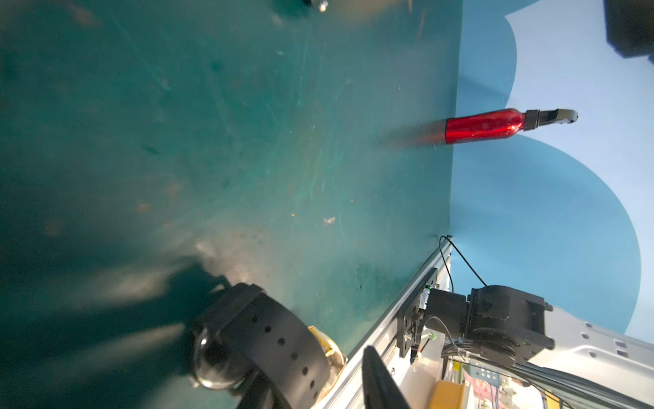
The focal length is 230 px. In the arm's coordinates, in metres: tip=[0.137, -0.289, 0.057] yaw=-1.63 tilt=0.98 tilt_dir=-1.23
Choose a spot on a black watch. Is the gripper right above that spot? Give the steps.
Black watch: at (275, 339)
Going straight down, the gripper lands at: (324, 343)
Error right in the picture: about -0.019 m
Error up in the picture: about 0.009 m
Picture right, in the arm's axes = (cos(yaw), sin(yaw)) = (cos(-1.63), sin(-1.63)) = (-0.059, -0.998)
Picture up, in the arm's axes = (-sin(yaw), cos(yaw)) = (0.998, -0.059)
Move = error right * picture right + error up * picture up = -0.019 * (-0.059, -0.998) + 0.009 * (0.998, -0.059) = (0.010, 0.018) m
Goal = tip + move = (0.137, -0.289) + (0.010, 0.018) = (0.147, -0.271) m
Distance to move = sqrt(0.010^2 + 0.018^2) = 0.021 m
Lined up (within 0.02 m)? 0.021 >= 0.02, so no
